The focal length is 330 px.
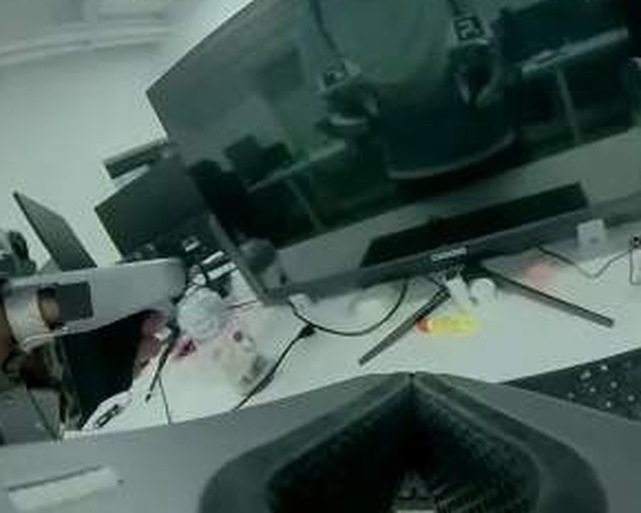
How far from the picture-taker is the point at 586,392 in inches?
8.86

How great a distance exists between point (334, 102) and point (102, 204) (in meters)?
1.198

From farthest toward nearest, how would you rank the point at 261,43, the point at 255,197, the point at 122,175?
the point at 122,175 → the point at 255,197 → the point at 261,43

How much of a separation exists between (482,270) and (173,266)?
39.1cm

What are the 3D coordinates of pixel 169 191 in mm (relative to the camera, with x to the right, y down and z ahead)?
(-525, -209, 1143)

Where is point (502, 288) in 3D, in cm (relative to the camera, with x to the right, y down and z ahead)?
(25.0, 5.2, 42.2)

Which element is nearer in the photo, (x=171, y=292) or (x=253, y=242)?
(x=171, y=292)

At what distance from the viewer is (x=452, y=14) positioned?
0.761ft

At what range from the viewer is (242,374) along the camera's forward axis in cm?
55.4

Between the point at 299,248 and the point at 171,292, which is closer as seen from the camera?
the point at 171,292

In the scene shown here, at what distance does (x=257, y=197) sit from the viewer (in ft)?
1.492

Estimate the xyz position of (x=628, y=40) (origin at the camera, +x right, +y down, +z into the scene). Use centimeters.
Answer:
(25.9, -18.5, 17.0)

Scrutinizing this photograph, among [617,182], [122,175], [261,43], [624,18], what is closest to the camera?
[624,18]

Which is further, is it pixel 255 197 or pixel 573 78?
pixel 255 197

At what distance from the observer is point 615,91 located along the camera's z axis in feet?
0.655

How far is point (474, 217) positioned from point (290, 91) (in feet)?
0.812

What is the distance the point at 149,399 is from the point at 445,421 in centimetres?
83.1

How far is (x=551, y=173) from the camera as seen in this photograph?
271 millimetres

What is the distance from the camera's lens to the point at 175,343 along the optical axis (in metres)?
0.915

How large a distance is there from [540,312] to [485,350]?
0.276 feet

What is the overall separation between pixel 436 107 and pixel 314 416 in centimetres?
29.6

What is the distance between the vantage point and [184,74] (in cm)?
39.6

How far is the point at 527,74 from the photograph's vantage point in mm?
231
